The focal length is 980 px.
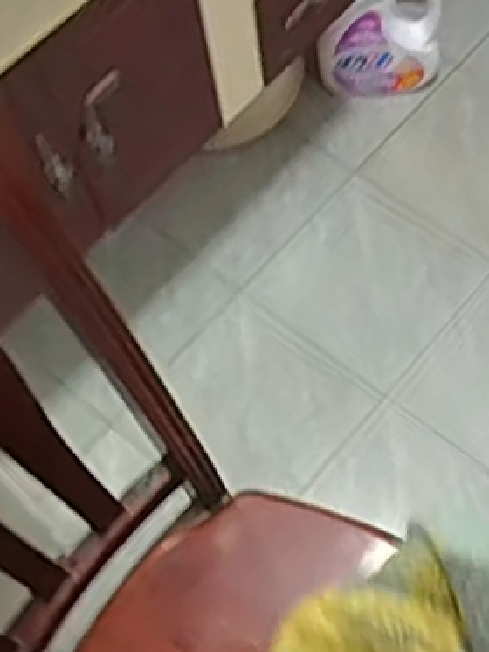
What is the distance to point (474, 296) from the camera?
1608 mm

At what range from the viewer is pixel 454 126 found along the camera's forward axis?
177.1cm

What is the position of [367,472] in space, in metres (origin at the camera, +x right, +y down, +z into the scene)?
(0.187, 0.223, 1.458)

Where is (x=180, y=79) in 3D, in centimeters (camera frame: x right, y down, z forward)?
(-7.5, -30.1, 125.2)

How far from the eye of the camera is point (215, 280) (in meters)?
1.648

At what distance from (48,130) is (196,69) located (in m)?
0.242

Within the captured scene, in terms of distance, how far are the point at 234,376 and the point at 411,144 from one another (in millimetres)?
547

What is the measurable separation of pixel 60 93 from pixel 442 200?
0.809 m

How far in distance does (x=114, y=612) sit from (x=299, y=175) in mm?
972

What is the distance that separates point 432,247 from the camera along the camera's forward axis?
1671mm

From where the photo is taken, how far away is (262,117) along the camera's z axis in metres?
1.744

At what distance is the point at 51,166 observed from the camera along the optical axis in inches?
44.99

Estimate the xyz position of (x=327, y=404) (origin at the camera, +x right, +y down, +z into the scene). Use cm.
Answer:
(13.1, 12.4, 151.6)

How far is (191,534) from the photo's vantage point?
3.265 feet

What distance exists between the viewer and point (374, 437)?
1484 millimetres

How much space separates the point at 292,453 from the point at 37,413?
2.439ft

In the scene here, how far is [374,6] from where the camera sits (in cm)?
172.5

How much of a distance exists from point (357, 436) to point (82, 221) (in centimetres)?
53.7
